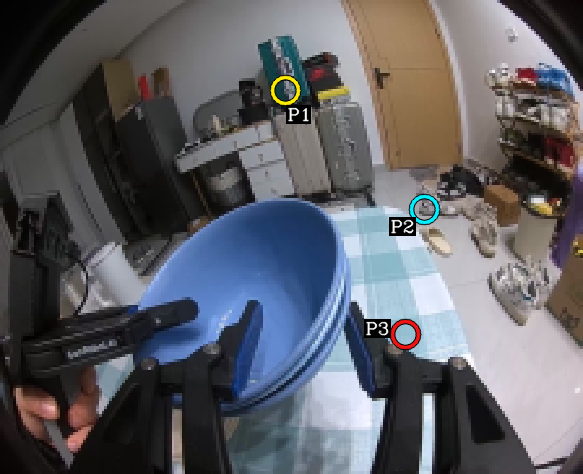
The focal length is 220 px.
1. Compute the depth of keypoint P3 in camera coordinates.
0.29 meters
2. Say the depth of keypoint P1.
1.54 meters
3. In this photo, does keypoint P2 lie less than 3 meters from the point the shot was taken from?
yep
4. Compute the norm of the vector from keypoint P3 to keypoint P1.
1.98 meters
